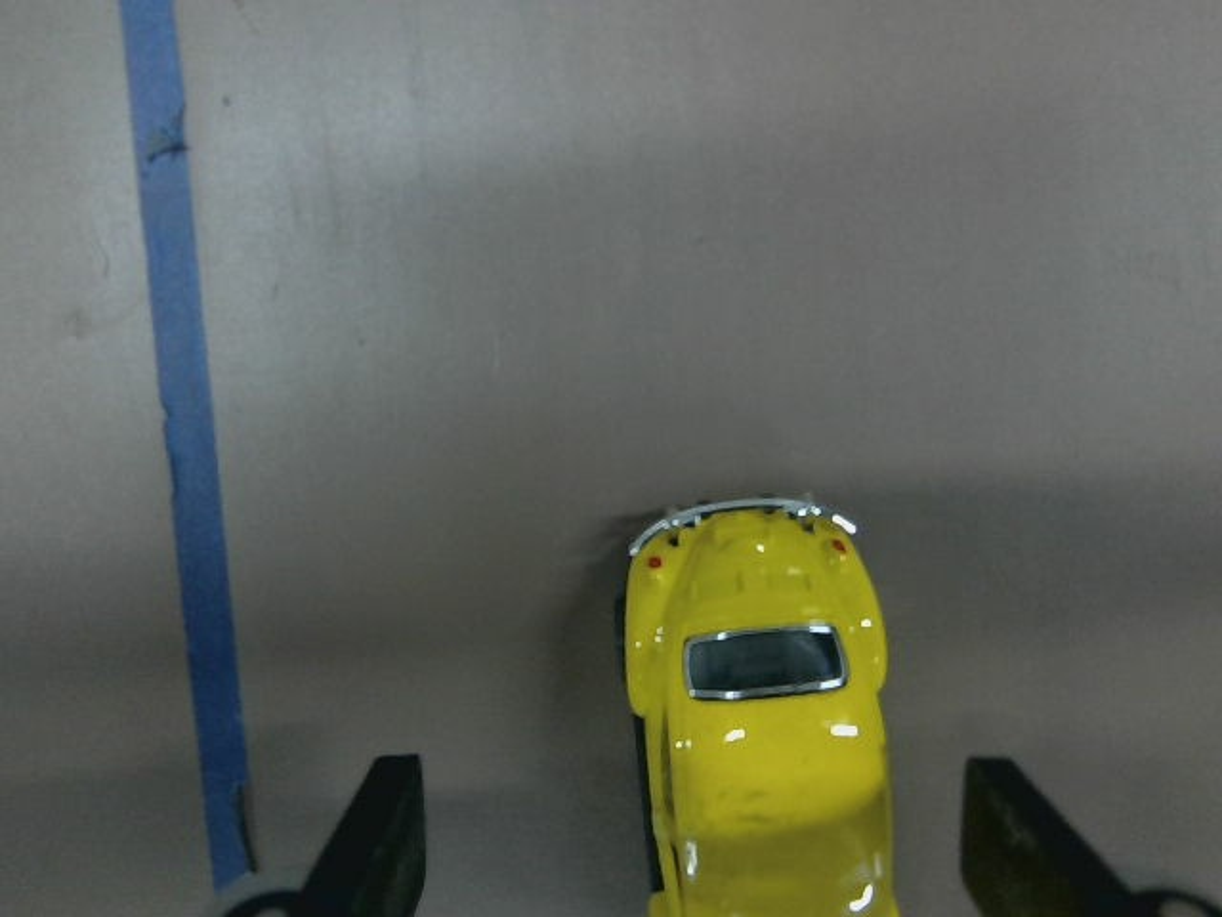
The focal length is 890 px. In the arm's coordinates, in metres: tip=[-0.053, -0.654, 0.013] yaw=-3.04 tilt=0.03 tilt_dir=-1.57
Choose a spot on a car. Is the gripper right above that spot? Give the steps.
Car: at (753, 639)
Spot straight below the gripper: (684, 779)
Error right in the image: about 0.011 m
Error up in the image: about 0.029 m
Image right, in the arm's axes = (cos(yaw), sin(yaw)) = (cos(-3.04), sin(-3.04)) = (-0.995, -0.101)
Image up, in the arm's axes = (-sin(yaw), cos(yaw)) = (0.101, -0.995)
Move = error right * image right + error up * image up = 0.011 * (-0.995, -0.101) + 0.029 * (0.101, -0.995) = (-0.008, -0.030) m
Goal = tip + move = (-0.053, -0.654) + (-0.008, -0.030) = (-0.061, -0.684) m
Distance to move = sqrt((-0.008)^2 + (-0.030)^2) = 0.031 m
Lined up (within 0.02 m)? 0.031 >= 0.02, so no
